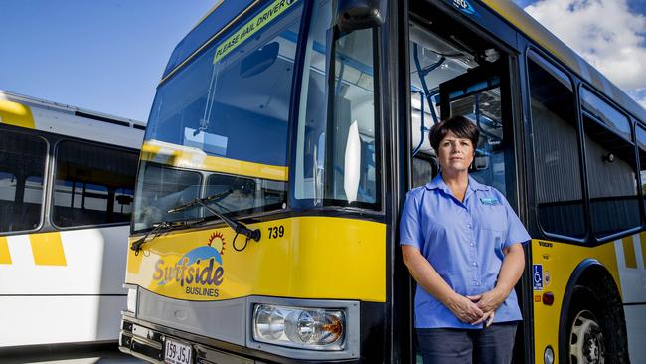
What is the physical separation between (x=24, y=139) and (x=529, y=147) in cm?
482

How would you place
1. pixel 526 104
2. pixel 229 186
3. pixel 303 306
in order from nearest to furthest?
1. pixel 303 306
2. pixel 229 186
3. pixel 526 104

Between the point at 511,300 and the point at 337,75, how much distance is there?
132 cm

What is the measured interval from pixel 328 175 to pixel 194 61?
178 centimetres

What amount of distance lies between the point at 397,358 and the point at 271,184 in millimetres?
987

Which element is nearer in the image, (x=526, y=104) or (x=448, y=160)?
(x=448, y=160)

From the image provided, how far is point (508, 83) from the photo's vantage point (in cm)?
313

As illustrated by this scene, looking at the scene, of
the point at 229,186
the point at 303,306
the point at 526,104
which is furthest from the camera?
the point at 526,104

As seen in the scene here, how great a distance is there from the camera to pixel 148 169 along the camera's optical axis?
3.61 m

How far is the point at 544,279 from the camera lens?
300 centimetres

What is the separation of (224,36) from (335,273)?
6.05 ft

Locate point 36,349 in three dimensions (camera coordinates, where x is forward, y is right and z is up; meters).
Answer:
(5.71, -3.37, -1.97)

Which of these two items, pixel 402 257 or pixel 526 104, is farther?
pixel 526 104

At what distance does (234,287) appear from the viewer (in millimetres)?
2381

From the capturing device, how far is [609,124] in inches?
171

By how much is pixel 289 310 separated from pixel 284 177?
23.8 inches

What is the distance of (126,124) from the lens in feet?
19.7

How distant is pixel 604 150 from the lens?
4234 mm

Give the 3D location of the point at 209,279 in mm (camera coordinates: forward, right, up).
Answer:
(2557, -599, -515)

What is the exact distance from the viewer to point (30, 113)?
5.16 metres

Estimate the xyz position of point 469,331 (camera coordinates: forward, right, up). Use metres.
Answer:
(2.11, 0.64, -0.65)

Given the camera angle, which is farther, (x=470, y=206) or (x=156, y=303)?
(x=156, y=303)

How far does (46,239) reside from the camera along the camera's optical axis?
495 cm
